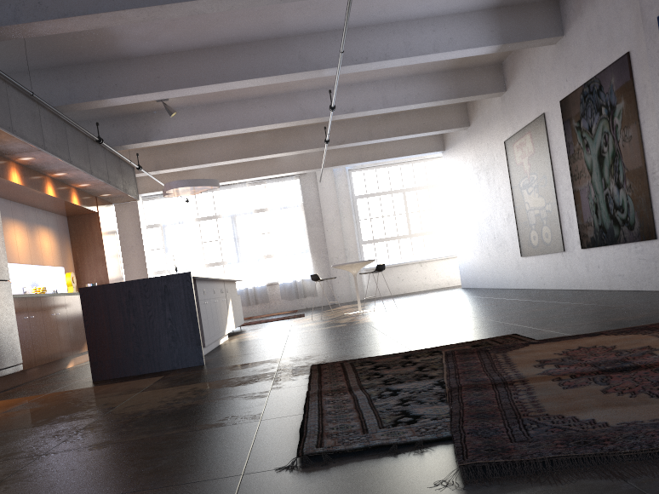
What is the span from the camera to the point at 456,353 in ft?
17.0

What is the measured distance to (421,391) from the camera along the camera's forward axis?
3819 mm

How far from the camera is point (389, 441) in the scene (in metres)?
2.80

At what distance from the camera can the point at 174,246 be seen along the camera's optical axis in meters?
21.3

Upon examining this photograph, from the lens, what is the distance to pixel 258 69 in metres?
10.2

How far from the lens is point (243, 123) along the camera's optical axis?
42.8 ft

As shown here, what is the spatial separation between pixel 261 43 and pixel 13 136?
3.52 m

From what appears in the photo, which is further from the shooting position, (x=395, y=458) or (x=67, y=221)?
(x=67, y=221)

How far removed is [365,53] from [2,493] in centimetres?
826

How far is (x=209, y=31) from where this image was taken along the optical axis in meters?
9.59

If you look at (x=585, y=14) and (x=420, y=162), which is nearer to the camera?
(x=585, y=14)

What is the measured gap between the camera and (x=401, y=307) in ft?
45.1

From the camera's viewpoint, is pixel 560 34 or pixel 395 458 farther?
pixel 560 34

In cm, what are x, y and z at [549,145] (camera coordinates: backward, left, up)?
(-1143, -331, 153)

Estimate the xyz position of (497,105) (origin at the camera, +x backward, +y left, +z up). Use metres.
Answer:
(-13.87, -3.06, 2.58)

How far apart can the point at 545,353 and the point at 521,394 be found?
129 cm

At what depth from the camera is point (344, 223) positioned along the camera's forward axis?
21.5 metres

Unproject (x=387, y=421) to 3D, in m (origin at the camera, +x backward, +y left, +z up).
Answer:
(-3.18, -0.25, -0.74)

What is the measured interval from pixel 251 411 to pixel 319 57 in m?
6.97

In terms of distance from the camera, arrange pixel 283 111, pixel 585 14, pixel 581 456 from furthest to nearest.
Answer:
1. pixel 283 111
2. pixel 585 14
3. pixel 581 456

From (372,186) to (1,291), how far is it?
48.1 feet

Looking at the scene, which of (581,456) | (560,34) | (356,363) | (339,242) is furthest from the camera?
(339,242)

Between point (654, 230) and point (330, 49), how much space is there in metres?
4.71
